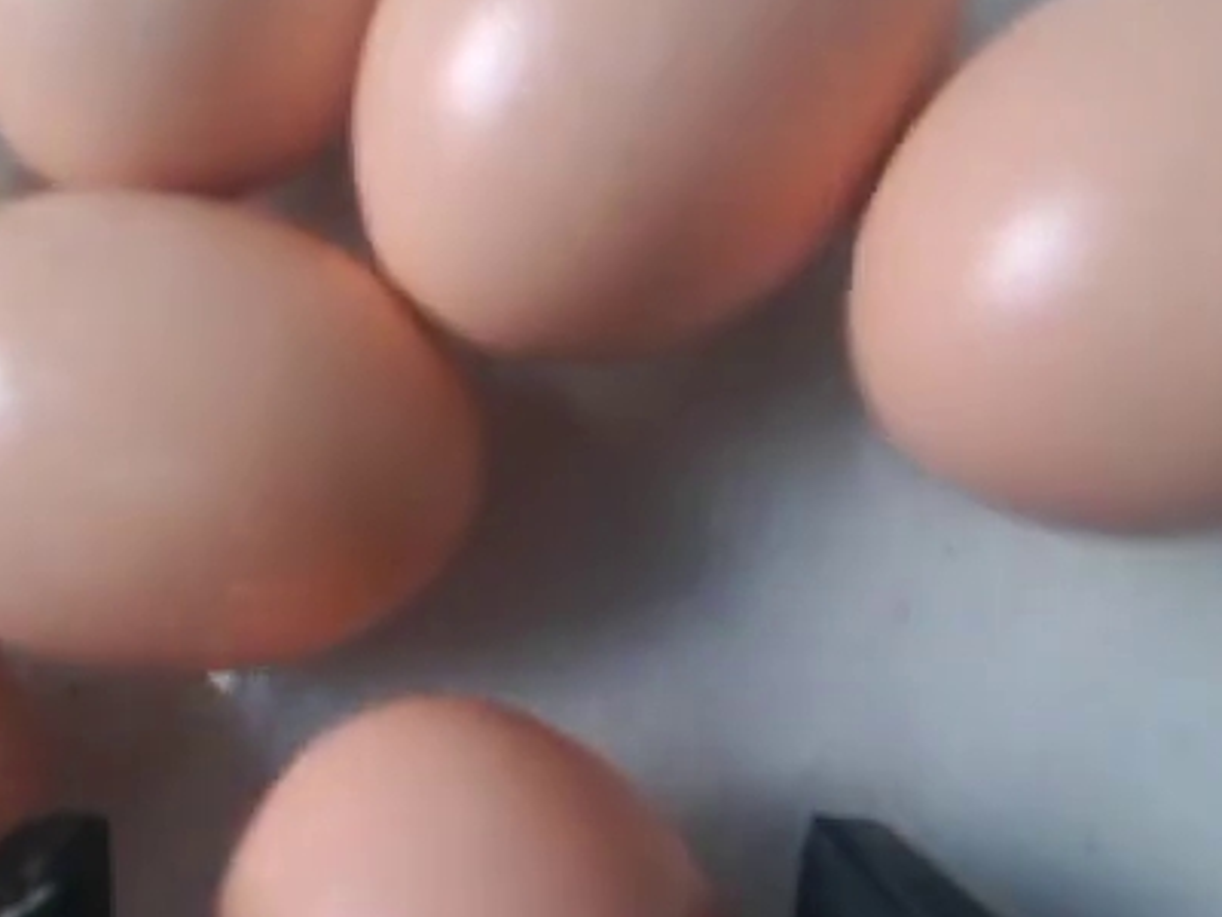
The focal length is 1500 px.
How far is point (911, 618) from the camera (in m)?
0.140
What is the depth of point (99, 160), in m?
0.131
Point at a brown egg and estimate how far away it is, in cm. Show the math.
Location: (646, 62)
Edges: (358, 103), (911, 103)
Apparent span = 911 - 358 = 553 px
True span ≈ 4.2 cm
Distance = focal length * true span / apparent span = 1500 * 4.2 / 553 = 11.4 cm
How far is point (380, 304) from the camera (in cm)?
12.4
